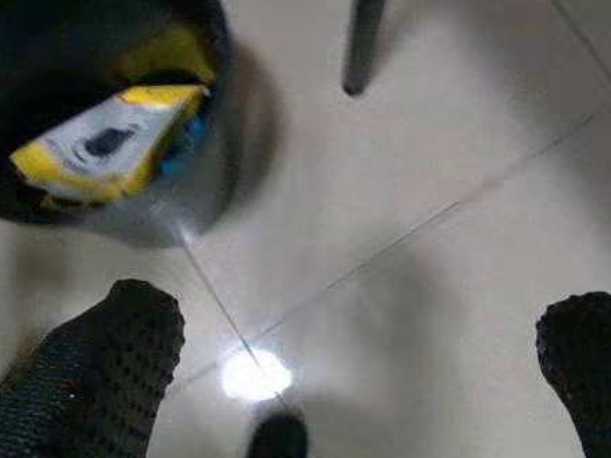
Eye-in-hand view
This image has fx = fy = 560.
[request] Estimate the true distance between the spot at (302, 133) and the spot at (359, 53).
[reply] 11.8 centimeters.
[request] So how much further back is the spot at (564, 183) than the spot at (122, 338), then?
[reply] 56.2 centimeters.
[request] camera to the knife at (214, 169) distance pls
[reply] I don't see a knife.
